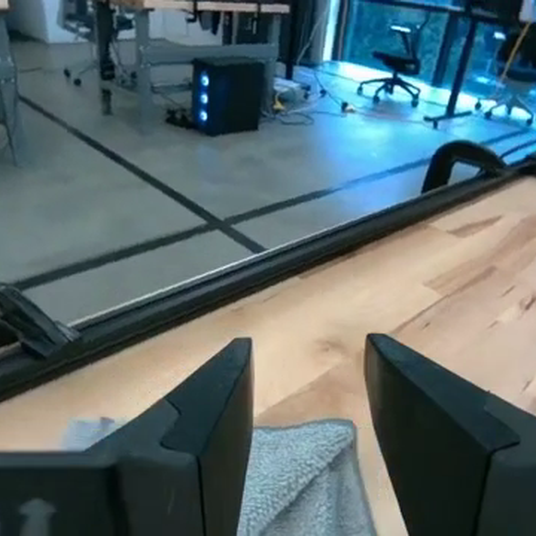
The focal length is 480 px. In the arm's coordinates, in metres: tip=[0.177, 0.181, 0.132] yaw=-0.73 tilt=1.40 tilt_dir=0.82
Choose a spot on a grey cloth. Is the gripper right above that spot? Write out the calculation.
Grey cloth: at (305, 498)
Going straight down, the gripper lands: below the image
Error right in the image: about 0.024 m
Error up in the image: about 0.055 m
Image right, in the arm's axes = (cos(yaw), sin(yaw)) = (cos(-0.73), sin(-0.73)) = (0.745, -0.667)
Image up, in the arm's axes = (-sin(yaw), cos(yaw)) = (0.667, 0.745)
Move = error right * image right + error up * image up = 0.024 * (0.745, -0.667) + 0.055 * (0.667, 0.745) = (0.055, 0.025) m
Goal = tip + move = (0.177, 0.181) + (0.055, 0.025) = (0.232, 0.206) m
Length of the move = sqrt(0.055^2 + 0.025^2) = 0.060 m
Lined up (within 0.02 m)? 0.060 >= 0.02, so no
